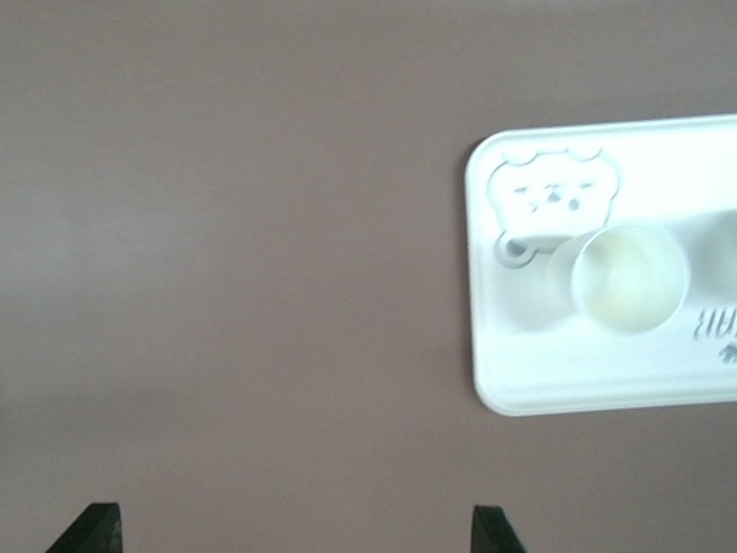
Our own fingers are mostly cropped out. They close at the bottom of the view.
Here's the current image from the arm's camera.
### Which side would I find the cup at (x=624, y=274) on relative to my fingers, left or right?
Right

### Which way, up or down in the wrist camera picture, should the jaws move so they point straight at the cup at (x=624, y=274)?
Up

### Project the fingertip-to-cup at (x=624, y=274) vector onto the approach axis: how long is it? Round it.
About 0.31 meters

